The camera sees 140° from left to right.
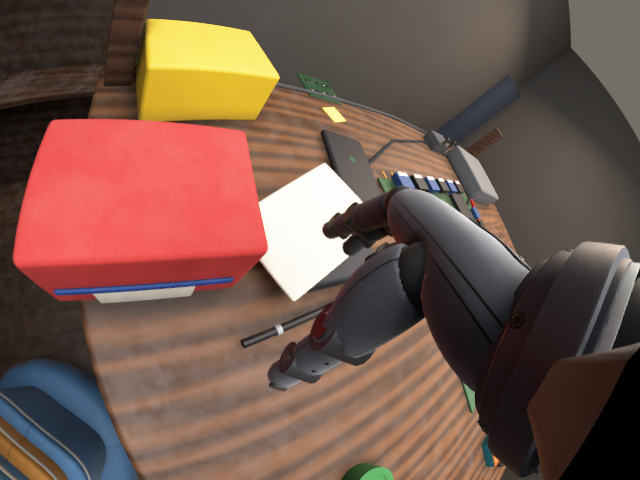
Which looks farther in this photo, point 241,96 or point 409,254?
point 241,96

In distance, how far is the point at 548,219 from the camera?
1660 mm

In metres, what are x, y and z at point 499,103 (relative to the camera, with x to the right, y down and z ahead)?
(1.548, -1.177, 1.680)

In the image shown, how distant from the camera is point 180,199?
8.19 inches

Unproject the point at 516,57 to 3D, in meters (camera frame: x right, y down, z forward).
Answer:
(1.459, -1.355, 1.221)

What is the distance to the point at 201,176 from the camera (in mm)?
230

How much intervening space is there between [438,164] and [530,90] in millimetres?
1772

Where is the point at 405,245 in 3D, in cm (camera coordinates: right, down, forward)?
(3.2, 0.2, 9.5)

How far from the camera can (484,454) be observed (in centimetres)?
45.6

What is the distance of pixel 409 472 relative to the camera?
1.101 ft

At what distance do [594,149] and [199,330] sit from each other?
8.899 ft

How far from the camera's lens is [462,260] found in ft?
0.215

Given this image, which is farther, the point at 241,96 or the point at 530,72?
the point at 530,72

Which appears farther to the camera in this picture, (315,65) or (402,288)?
(315,65)

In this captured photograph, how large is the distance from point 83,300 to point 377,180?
65.0cm

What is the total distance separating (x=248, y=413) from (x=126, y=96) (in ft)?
1.824

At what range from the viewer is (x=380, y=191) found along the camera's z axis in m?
0.641

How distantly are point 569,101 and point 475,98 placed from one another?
93.6cm

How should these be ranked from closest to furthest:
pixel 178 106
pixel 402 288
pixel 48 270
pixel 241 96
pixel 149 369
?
pixel 402 288 → pixel 48 270 → pixel 149 369 → pixel 178 106 → pixel 241 96

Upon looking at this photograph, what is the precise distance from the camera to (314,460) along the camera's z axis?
0.277m

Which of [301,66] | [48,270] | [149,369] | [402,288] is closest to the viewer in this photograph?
[402,288]

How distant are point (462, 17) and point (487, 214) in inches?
42.91

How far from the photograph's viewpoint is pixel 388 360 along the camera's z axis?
427 mm
